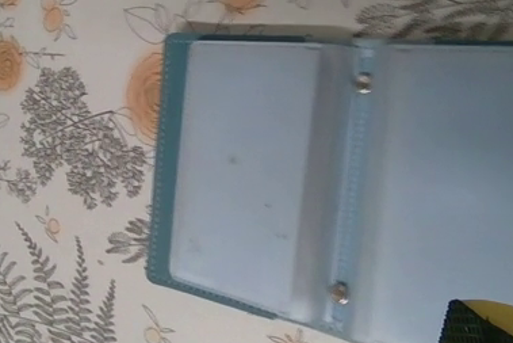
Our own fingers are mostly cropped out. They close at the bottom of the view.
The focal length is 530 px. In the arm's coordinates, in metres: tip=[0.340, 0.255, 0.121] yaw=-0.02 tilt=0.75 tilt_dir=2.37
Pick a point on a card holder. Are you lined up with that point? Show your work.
Card holder: at (257, 183)
Going straight down, the gripper lands at: (351, 243)
Error right in the picture ≈ -0.032 m
Error up in the picture ≈ 0.019 m
Picture right, in the arm's axes = (cos(yaw), sin(yaw)) = (cos(-0.02), sin(-0.02)) = (1.000, -0.020)
Picture up, in the arm's axes = (-sin(yaw), cos(yaw)) = (0.020, 1.000)
Move = error right * picture right + error up * picture up = -0.032 * (1.000, -0.020) + 0.019 * (0.020, 1.000) = (-0.032, 0.020) m
Goal = tip + move = (0.340, 0.255) + (-0.032, 0.020) = (0.308, 0.275) m
Distance to move = sqrt((-0.032)^2 + 0.020^2) = 0.038 m
Lined up (within 0.02 m)? 0.038 >= 0.02, so no
